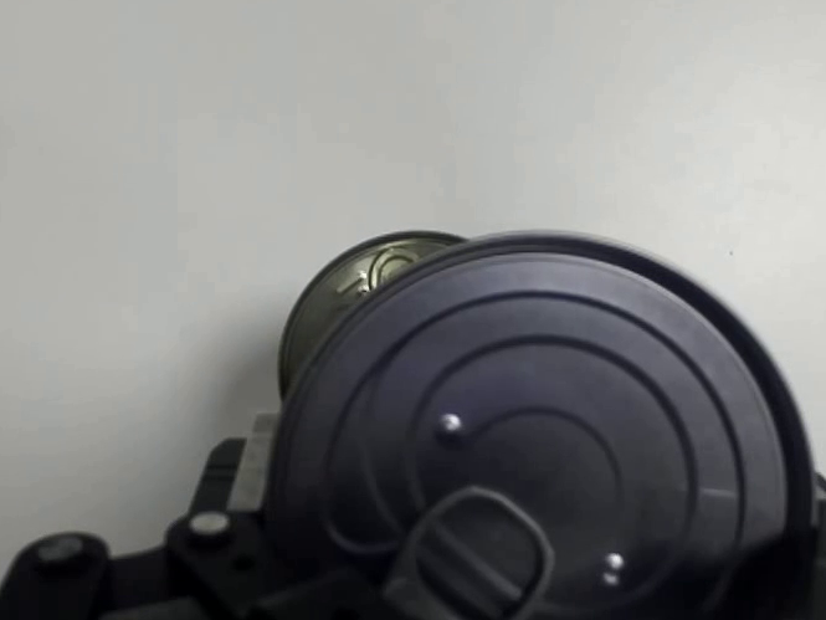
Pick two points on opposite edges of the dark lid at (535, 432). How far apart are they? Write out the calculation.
Actual span ≈ 8.1 cm
Endpoints: (284, 410), (808, 456)
Apparent span = √((808 - 284)² + (456 - 410)²) = 526 px
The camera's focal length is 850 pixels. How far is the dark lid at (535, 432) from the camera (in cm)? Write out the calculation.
Depth = focal length × actual span / apparent span = 850 × 8.1 / 526 = 13.1 cm
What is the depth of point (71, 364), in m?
0.343
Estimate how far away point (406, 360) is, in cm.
13.5
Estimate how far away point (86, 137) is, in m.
0.342
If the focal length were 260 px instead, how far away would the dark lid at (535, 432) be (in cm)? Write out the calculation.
Depth = focal length × actual span / apparent span = 260 × 8.1 / 526 = 4.0 cm
